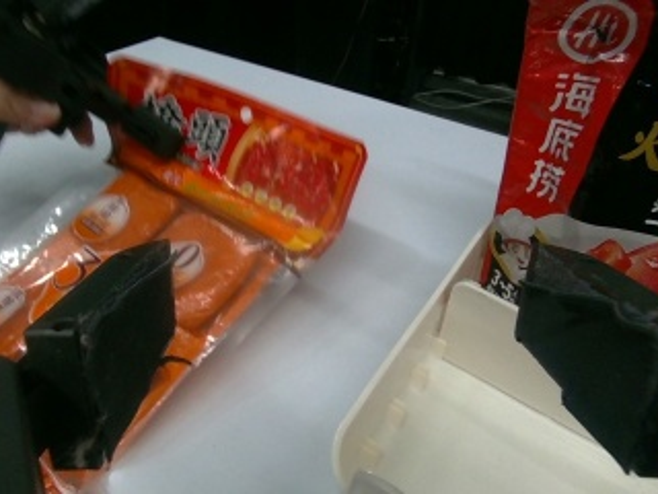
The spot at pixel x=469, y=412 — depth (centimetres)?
23.1
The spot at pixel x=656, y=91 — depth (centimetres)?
17.5
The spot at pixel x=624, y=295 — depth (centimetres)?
7.3
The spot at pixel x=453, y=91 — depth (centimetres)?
212.8
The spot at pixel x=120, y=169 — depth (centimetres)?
31.0
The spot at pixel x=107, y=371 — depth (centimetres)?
6.7
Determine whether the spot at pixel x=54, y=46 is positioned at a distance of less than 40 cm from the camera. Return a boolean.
true
